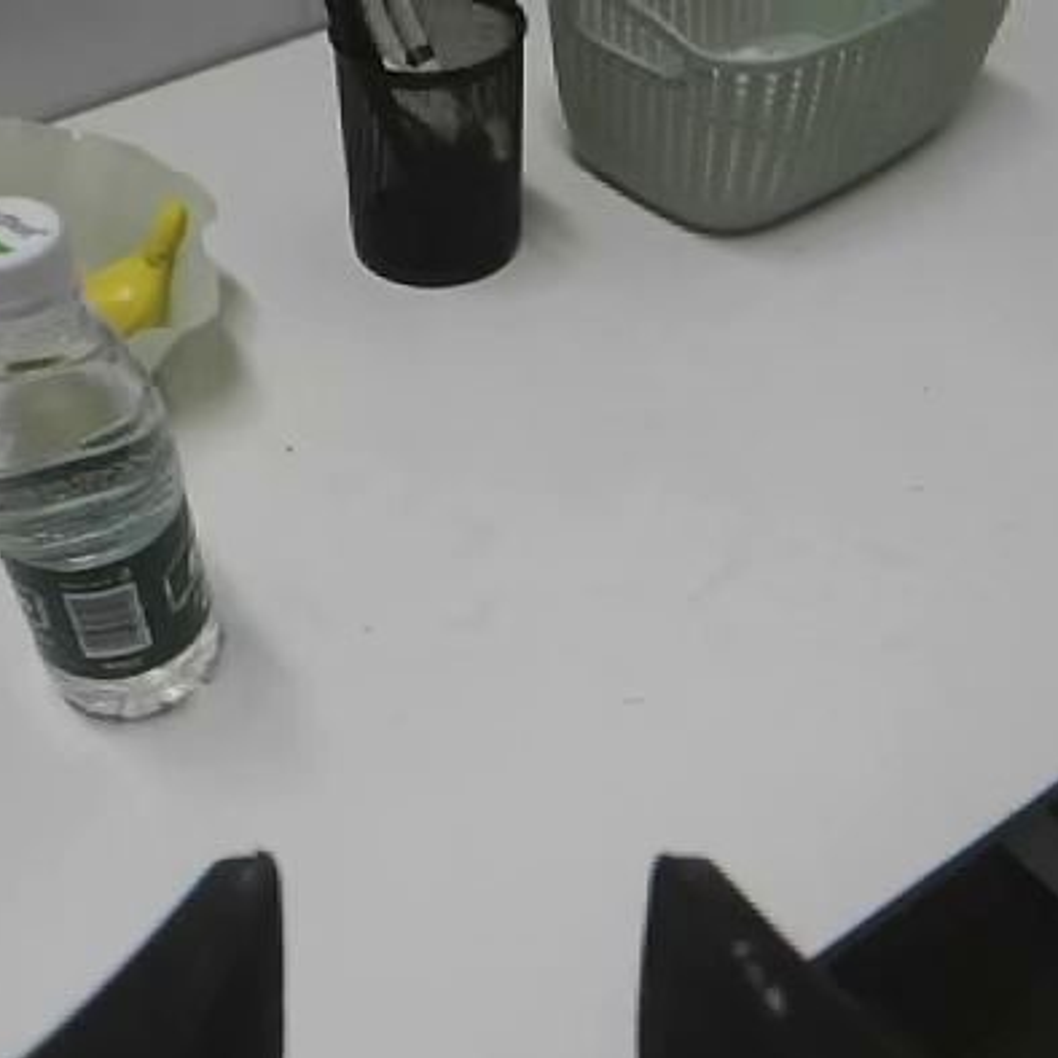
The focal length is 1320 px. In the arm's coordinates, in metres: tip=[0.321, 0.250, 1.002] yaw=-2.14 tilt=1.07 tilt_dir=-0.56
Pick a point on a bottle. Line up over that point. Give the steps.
Bottle: pixel (68, 455)
Where the gripper would land: below the image
Gap right in the image ~ -0.104 m
Gap up in the image ~ 0.204 m
Image right, in the arm's axes = (cos(yaw), sin(yaw)) = (cos(-2.14), sin(-2.14)) = (-0.539, -0.842)
Image up, in the arm's axes = (-sin(yaw), cos(yaw)) = (0.842, -0.539)
Move = gap right * image right + gap up * image up = -0.104 * (-0.539, -0.842) + 0.204 * (0.842, -0.539) = (0.228, -0.022) m
Goal = tip + move = (0.321, 0.250) + (0.228, -0.022) = (0.549, 0.228) m
Length of the move = sqrt(0.228**2 + (-0.022)**2) = 0.229 m
Lined up already (within 0.02 m)? 0.229 >= 0.02, so no
